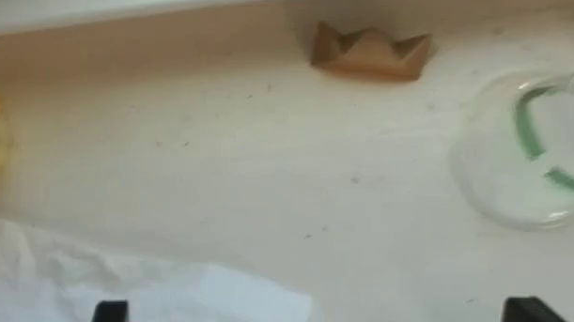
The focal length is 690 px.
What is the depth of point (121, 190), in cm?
42.5
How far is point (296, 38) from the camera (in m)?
0.422
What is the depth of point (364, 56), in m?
0.398
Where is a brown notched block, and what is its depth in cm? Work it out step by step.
Location: (362, 52)
Edges: (312, 45), (427, 59)
Size in pixels = sqrt((427 - 312)^2 + (59 - 45)^2) = 116 px
True size: about 6.8 cm
Distance = focal length * true size / size in pixels = 690 * 6.8 / 116 = 40.4 cm
